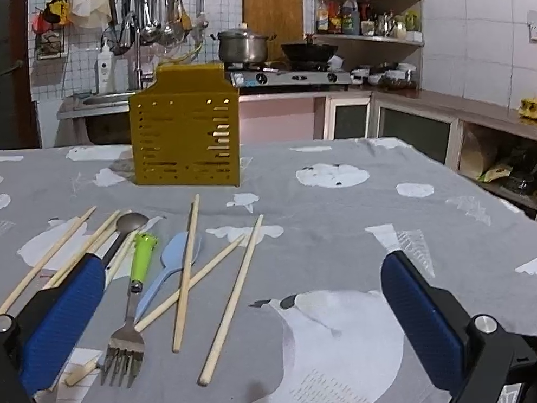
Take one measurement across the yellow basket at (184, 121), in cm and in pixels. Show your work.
True span ≈ 14.8 cm
Edge pixels: (131, 126), (238, 124)
Span in the image = √((238 - 131)² + (126 - 124)²) = 107 px
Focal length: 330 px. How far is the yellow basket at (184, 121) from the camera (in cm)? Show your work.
Depth = focal length × true span / span in the image = 330 × 14.8 / 107 = 45.6 cm
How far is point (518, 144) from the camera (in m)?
1.292
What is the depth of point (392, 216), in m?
0.359
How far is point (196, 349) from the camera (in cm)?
19.1
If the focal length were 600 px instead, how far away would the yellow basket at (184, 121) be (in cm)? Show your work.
Depth = focal length × true span / span in the image = 600 × 14.8 / 107 = 83.0 cm
